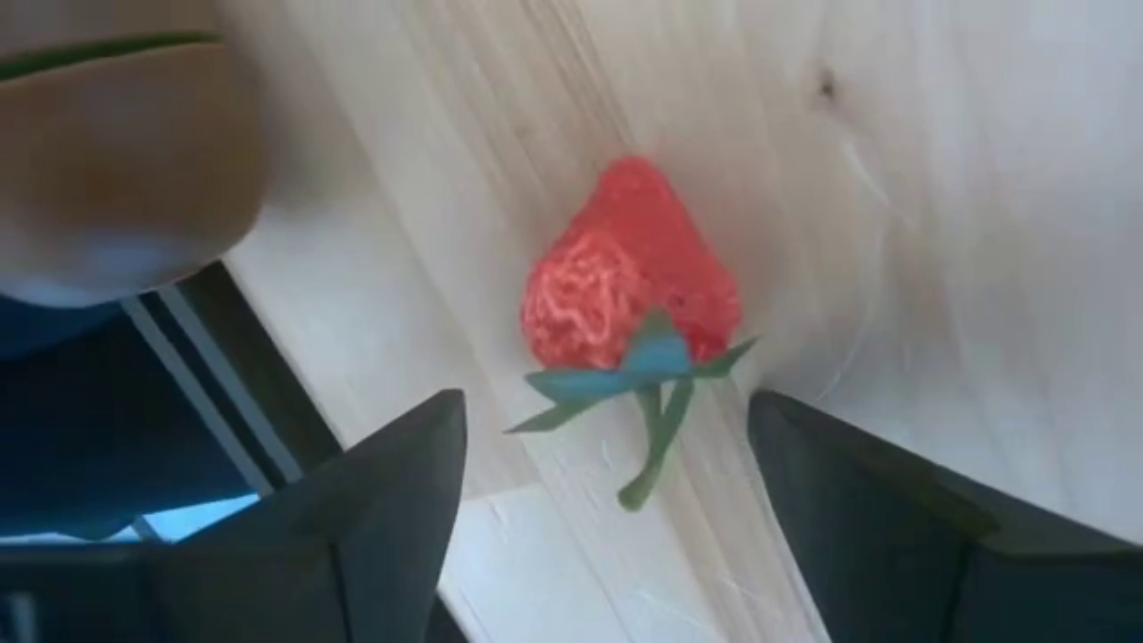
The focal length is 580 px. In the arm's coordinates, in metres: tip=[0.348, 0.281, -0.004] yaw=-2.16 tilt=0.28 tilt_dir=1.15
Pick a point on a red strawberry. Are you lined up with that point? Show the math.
Red strawberry: pixel (629, 288)
Spot straight below the gripper: (632, 412)
Gap right in the picture ≈ 0.002 m
Gap up in the picture ≈ 0.034 m
Picture right, in the arm's axes = (cos(yaw), sin(yaw)) = (cos(-2.16), sin(-2.16)) = (-0.556, -0.831)
Picture up, in the arm's axes = (-sin(yaw), cos(yaw)) = (0.831, -0.556)
Move = gap right · picture right + gap up · picture up = 0.002 · (-0.556, -0.831) + 0.034 · (0.831, -0.556) = (0.027, -0.021) m
New position = tip + move = (0.348, 0.281) + (0.027, -0.021) = (0.375, 0.260) m
Length of the move = √(0.027² + (-0.021)²) = 0.034 m
Lined up (within 0.02 m)? 0.034 ≥ 0.02, so no
